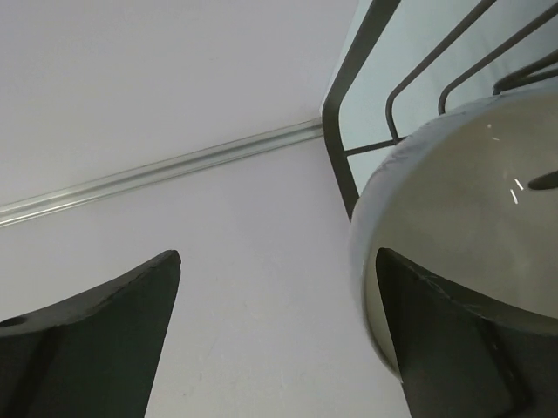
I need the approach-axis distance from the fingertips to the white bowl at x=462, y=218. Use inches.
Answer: 0.7 in
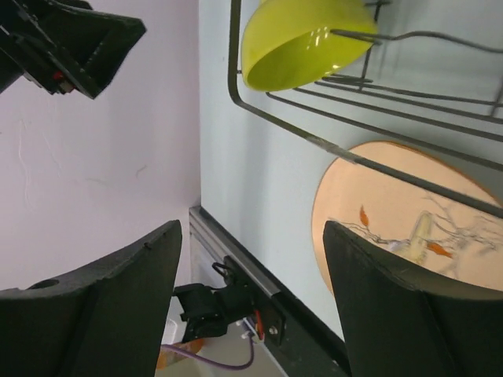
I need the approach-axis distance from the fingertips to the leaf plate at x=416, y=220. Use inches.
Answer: 2.6 in
